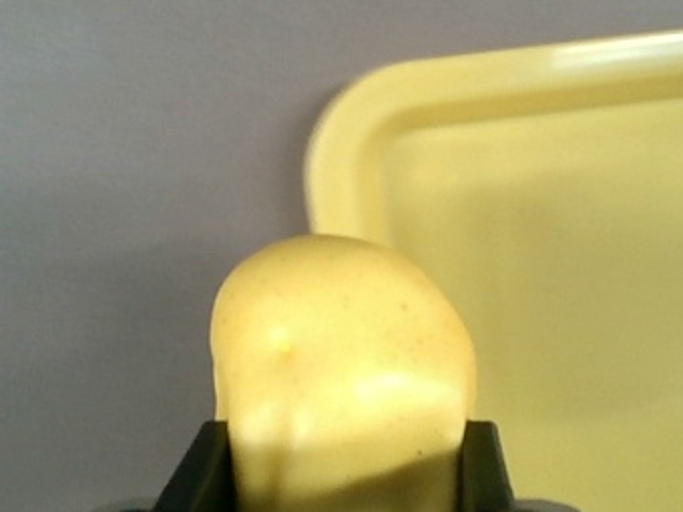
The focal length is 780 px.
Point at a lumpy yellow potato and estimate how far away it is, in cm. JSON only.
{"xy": [344, 364], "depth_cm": 14.4}
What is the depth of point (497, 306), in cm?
28.6
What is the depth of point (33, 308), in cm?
28.2
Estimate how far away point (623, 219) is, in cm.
28.5
